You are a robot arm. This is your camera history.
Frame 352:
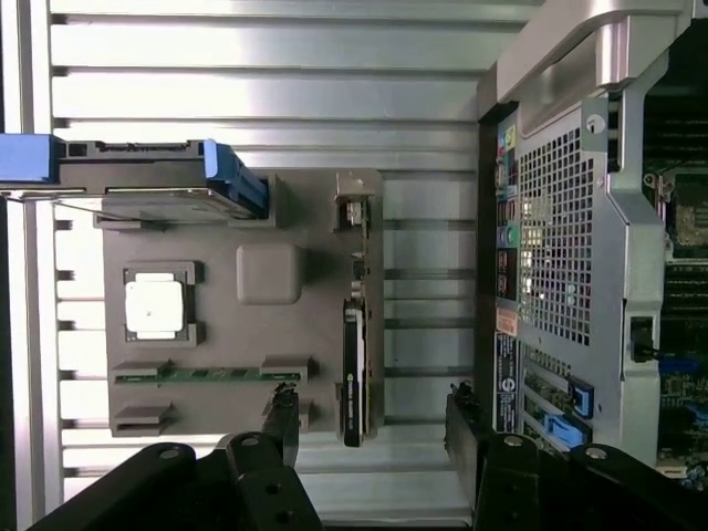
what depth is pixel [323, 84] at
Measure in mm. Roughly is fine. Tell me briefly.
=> That's 344 mm.
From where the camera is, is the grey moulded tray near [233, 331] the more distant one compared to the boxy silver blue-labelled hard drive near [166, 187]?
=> Yep
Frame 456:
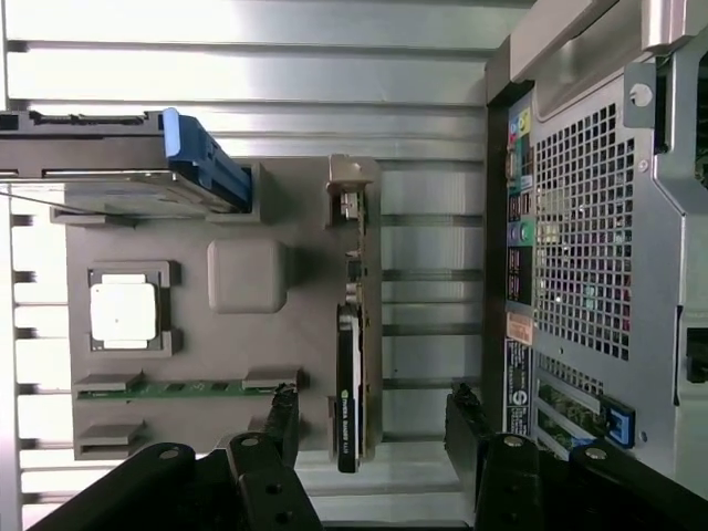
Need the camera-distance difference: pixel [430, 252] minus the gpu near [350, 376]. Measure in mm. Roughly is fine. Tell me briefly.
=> About 82 mm further away.
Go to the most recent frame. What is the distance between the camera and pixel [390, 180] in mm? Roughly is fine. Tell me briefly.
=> That's 314 mm.
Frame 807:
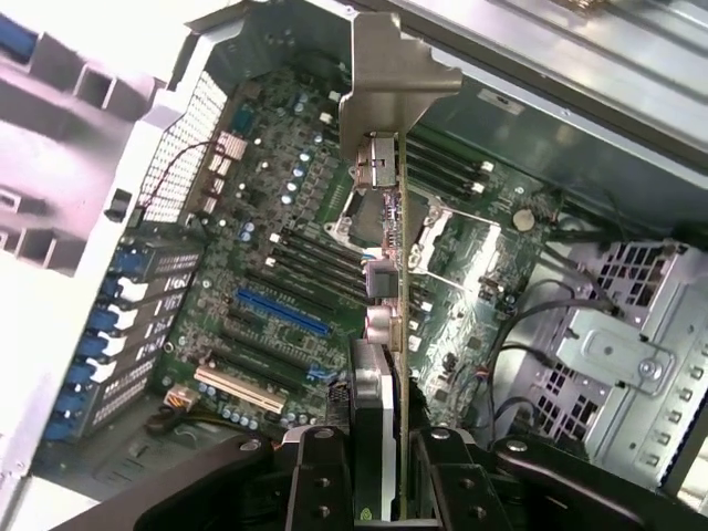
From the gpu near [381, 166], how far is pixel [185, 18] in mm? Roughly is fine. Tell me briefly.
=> They're about 192 mm apart.
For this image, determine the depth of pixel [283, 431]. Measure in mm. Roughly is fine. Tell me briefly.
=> 406 mm or so.
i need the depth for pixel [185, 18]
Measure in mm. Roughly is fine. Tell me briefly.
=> I'd estimate 246 mm.
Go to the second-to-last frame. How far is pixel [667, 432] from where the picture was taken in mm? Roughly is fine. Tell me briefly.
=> Its depth is about 156 mm.
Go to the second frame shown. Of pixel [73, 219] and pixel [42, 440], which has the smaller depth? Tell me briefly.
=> Pixel [73, 219], I think.
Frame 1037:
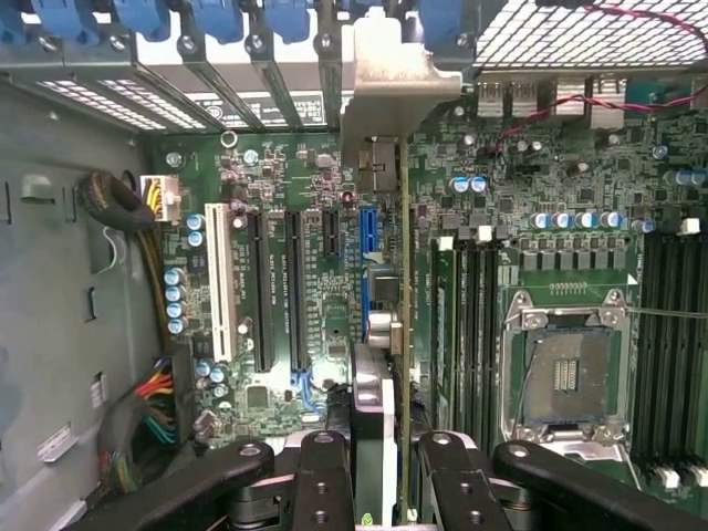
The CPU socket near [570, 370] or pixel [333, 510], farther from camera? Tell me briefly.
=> I'd go with the CPU socket near [570, 370].
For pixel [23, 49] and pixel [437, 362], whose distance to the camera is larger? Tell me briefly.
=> Pixel [437, 362] is more distant.
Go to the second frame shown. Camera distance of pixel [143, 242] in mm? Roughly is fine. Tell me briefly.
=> Roughly 299 mm from the viewpoint.
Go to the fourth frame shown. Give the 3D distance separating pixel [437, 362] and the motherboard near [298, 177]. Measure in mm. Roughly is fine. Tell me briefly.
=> roughly 132 mm
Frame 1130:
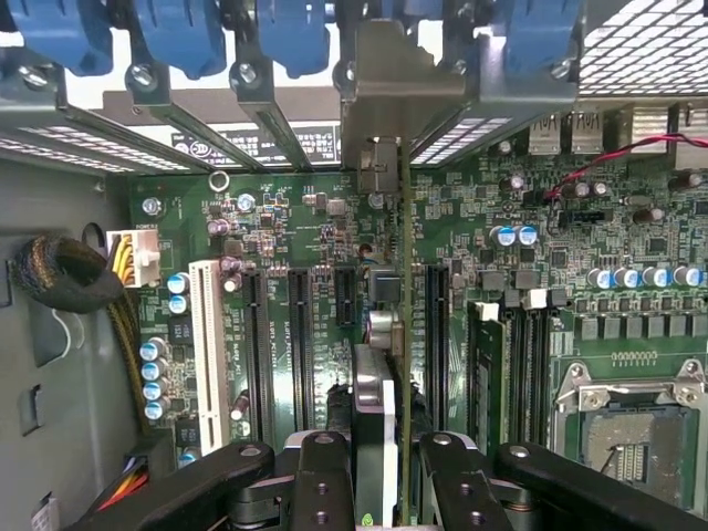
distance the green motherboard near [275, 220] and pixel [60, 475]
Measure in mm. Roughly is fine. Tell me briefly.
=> 125 mm
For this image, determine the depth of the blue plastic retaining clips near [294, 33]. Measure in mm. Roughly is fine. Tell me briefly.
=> Maybe 73 mm.
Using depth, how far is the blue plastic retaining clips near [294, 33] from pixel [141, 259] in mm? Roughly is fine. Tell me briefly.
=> The distance is about 132 mm.
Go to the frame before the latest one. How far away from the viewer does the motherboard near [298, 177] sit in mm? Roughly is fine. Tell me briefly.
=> It's 240 mm away.
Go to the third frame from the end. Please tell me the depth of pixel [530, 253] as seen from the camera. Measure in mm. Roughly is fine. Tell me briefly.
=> 403 mm, roughly.
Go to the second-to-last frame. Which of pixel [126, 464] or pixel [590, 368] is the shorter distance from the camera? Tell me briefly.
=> Pixel [126, 464] is closer to the camera.
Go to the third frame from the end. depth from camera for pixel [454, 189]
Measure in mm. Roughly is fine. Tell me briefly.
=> It's 395 mm away.
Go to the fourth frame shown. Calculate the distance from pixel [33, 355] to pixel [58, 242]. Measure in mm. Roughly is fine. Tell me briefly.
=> Around 43 mm, point to point.
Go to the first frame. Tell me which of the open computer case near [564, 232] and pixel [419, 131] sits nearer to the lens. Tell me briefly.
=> The open computer case near [564, 232] is closest.
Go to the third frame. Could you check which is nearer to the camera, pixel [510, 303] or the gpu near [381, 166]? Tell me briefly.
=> The gpu near [381, 166] is closer.
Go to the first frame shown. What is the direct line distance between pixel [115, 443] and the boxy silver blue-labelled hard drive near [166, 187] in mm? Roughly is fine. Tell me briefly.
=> I'd say 266 mm.
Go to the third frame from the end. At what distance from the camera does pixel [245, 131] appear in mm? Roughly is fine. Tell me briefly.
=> That's 390 mm.
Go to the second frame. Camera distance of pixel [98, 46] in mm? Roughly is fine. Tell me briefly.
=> 305 mm or so.
